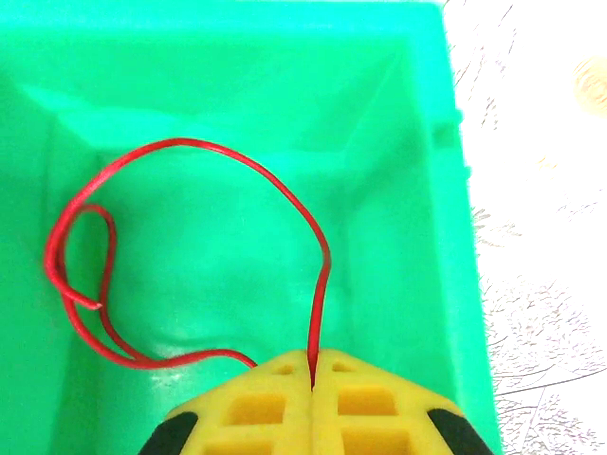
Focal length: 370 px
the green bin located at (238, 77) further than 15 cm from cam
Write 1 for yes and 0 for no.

0

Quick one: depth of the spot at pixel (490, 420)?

7.4 cm

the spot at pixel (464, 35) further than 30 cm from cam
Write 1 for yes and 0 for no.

0

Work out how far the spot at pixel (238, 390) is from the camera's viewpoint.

7.1 cm

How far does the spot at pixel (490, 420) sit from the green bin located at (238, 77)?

10.0 cm

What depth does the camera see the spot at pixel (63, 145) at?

11.4 cm

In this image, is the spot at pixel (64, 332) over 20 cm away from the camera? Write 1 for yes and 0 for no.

0

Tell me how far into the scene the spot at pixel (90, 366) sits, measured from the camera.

12.7 cm

